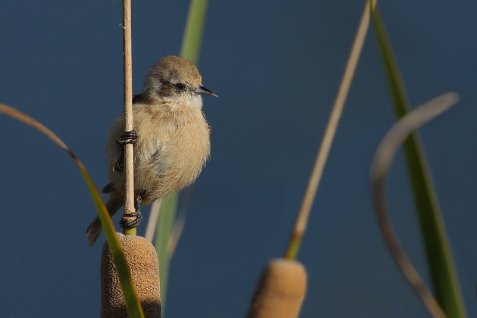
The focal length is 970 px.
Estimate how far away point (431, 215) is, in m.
0.419
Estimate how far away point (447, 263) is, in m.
0.409
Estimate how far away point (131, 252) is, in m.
0.452
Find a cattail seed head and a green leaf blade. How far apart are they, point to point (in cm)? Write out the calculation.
Cattail seed head: pixel (139, 274), depth ≈ 44.9 cm
Green leaf blade: pixel (424, 192), depth ≈ 42.4 cm
Difference across the image ≈ 13.3 cm
Depth difference = 44.9 - 42.4 = 2.5 cm
Straight-line distance = sqrt(difference across the image^2 + depth difference^2) = sqrt(13.3^2 + 2.5^2) = 13.5 cm
